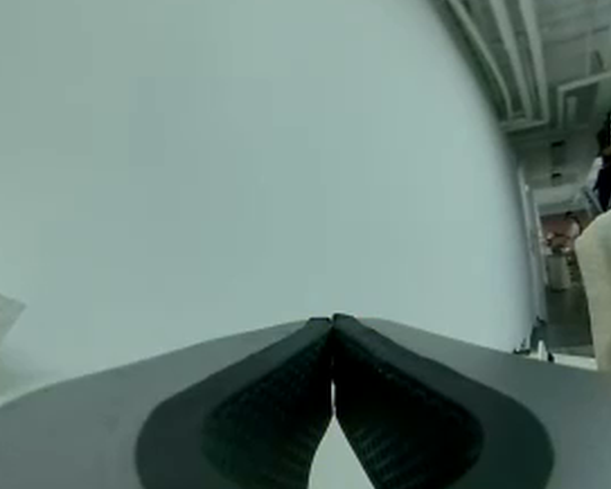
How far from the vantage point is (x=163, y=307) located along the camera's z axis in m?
0.340

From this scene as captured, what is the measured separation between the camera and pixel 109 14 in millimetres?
275

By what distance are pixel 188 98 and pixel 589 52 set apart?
3.564m

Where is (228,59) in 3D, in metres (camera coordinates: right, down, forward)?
(-0.107, -0.244, 0.406)

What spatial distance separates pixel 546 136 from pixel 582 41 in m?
1.819

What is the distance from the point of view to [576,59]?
2304 mm

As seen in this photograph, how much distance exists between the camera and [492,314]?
155.8cm

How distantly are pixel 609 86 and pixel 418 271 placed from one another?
3.519 meters

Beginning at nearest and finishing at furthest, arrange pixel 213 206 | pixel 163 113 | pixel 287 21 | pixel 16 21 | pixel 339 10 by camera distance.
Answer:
pixel 16 21
pixel 163 113
pixel 213 206
pixel 287 21
pixel 339 10

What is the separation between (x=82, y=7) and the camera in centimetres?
25.2

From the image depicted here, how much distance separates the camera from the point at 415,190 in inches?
35.63

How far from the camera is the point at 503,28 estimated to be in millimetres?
1582

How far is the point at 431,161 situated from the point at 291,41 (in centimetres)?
68.9

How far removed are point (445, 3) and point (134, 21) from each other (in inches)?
81.35

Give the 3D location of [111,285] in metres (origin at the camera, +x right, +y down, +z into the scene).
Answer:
(-0.176, 0.044, 0.299)

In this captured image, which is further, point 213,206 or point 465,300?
point 465,300

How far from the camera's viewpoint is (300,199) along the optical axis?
20.36 inches

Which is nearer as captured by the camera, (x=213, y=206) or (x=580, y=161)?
(x=213, y=206)

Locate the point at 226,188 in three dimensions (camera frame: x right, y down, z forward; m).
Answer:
(-0.096, -0.066, 0.405)

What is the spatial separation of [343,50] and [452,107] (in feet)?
3.116

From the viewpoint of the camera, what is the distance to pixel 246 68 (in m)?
0.434

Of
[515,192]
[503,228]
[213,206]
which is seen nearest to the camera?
[213,206]
